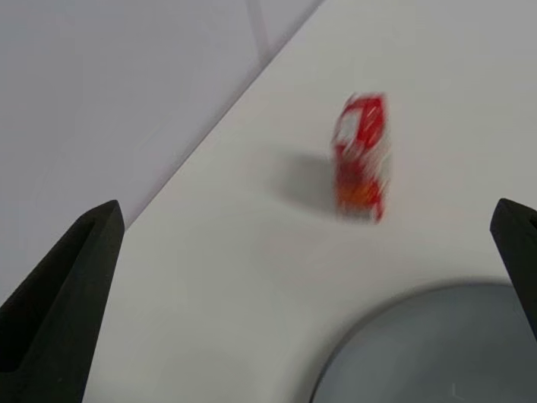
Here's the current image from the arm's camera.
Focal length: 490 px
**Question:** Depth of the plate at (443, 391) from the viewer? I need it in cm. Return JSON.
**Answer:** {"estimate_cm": 30.4}

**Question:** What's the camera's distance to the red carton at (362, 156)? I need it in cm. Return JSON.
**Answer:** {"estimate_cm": 33.8}

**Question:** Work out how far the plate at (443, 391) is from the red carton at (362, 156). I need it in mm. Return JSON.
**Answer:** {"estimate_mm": 162}

